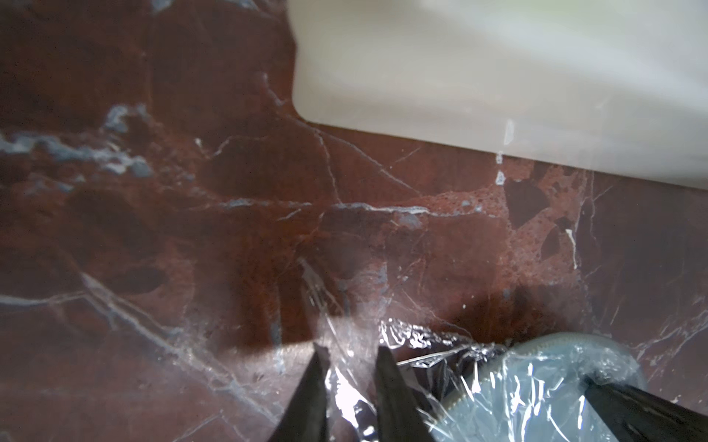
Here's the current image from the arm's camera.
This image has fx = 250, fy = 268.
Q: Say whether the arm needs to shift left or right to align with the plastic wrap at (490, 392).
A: right
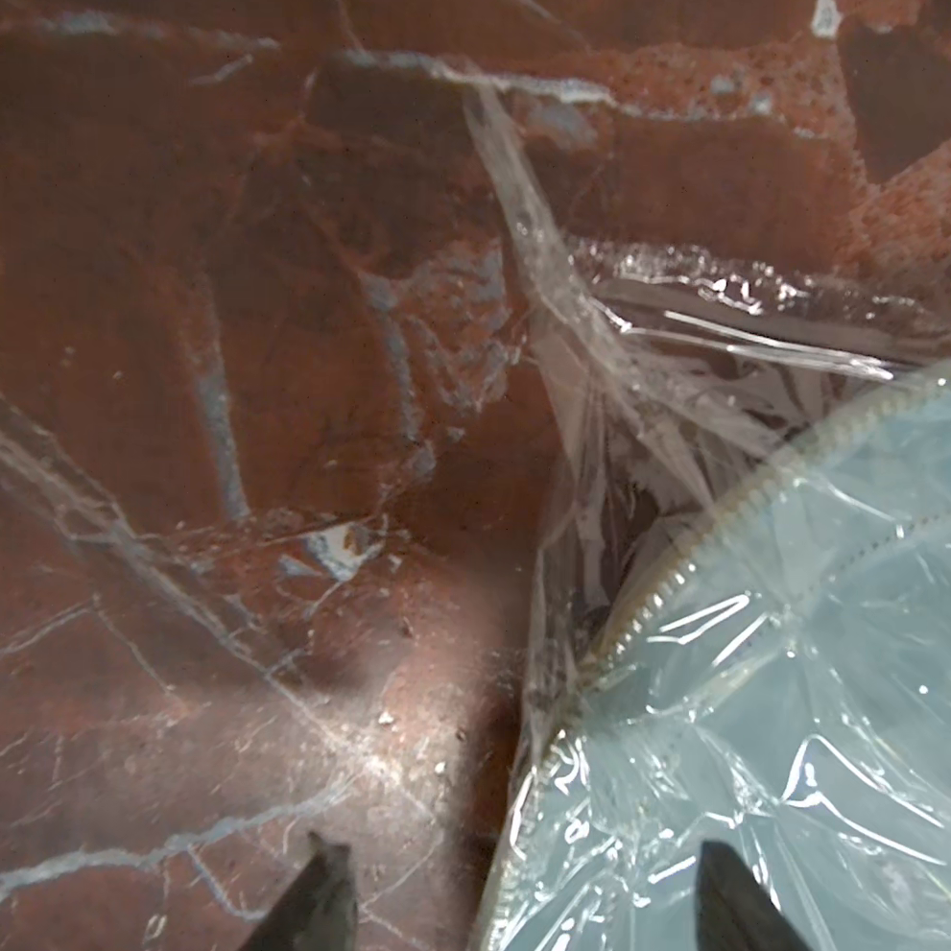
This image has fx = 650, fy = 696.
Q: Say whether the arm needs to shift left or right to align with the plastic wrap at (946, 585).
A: right
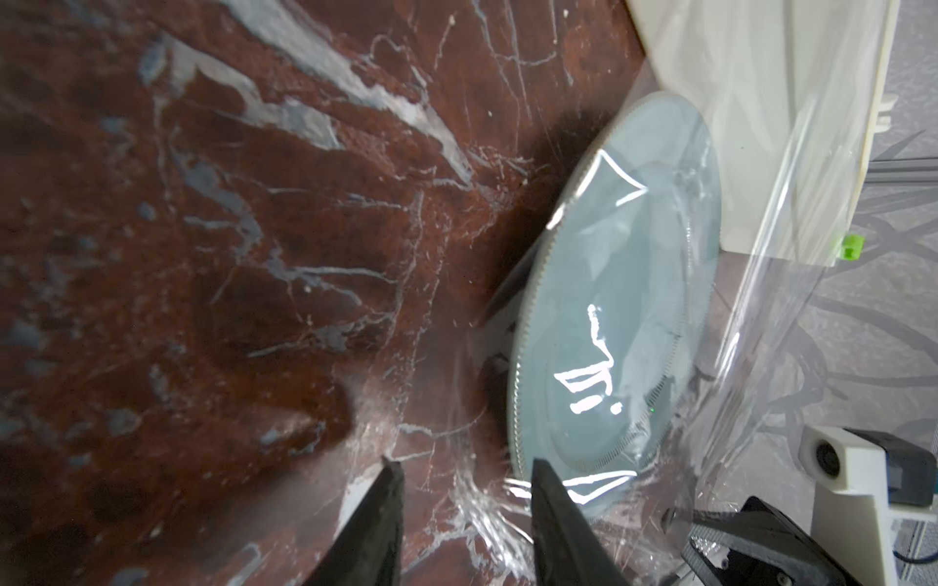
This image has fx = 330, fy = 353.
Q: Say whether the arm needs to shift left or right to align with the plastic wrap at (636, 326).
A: right
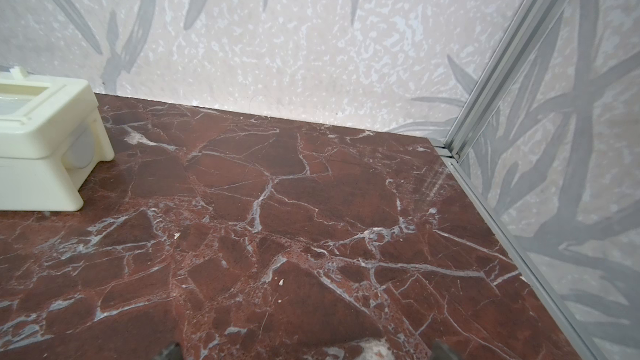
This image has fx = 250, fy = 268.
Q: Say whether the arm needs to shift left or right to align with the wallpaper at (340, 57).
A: right
